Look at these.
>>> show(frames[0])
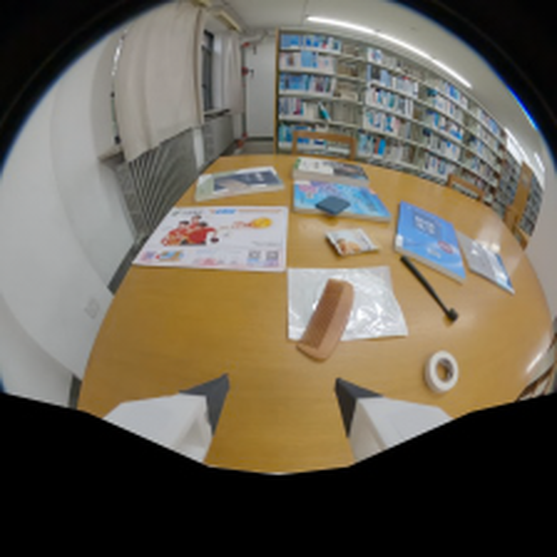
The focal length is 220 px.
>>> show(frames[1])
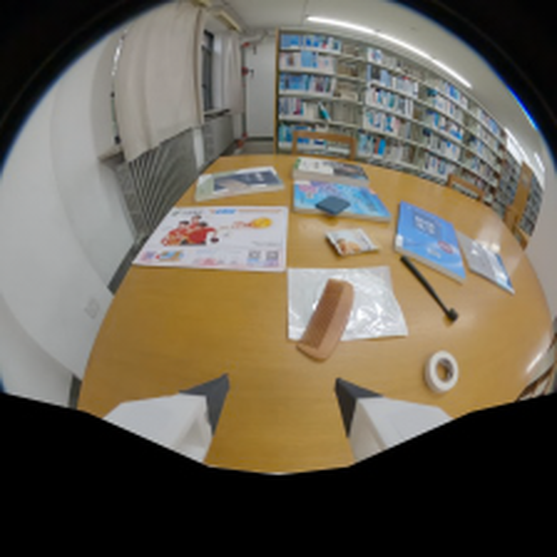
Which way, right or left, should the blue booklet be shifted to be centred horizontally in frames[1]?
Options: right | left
left
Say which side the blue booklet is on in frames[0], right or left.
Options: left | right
right
